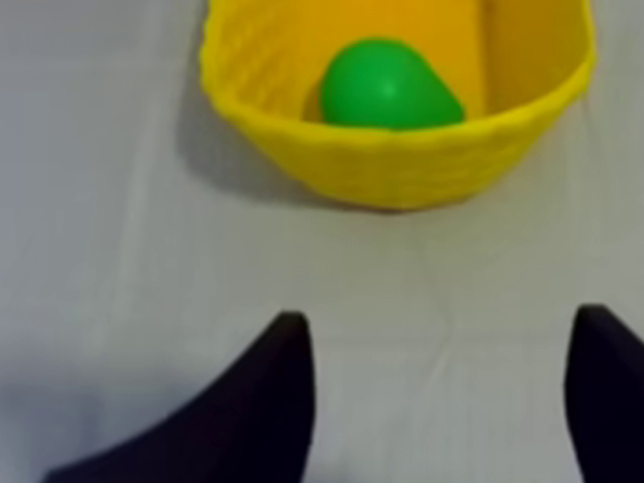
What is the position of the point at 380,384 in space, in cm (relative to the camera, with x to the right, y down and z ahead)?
(3.2, 8.0, 39.3)

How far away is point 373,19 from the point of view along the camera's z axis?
0.463 m

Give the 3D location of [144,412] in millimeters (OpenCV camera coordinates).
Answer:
(-108, 101, 406)

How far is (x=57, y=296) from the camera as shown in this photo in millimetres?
441

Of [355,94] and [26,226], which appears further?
[26,226]

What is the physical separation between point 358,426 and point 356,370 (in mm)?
33

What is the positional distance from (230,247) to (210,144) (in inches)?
2.90

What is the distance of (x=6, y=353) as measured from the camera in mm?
434

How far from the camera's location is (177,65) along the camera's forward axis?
0.486 metres

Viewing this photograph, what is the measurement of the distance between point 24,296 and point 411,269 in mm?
255

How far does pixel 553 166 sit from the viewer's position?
1.391 ft

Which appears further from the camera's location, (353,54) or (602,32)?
(602,32)

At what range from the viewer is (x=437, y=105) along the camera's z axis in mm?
371

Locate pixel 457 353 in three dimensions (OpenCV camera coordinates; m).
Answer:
(0.076, 0.063, 0.392)

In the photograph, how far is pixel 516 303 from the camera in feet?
1.301

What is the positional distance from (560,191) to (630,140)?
0.062 m

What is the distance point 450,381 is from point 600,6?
28.8 cm

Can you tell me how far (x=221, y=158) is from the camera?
45.6 centimetres

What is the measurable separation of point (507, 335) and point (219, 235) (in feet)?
0.602

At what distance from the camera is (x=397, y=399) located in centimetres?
38.8
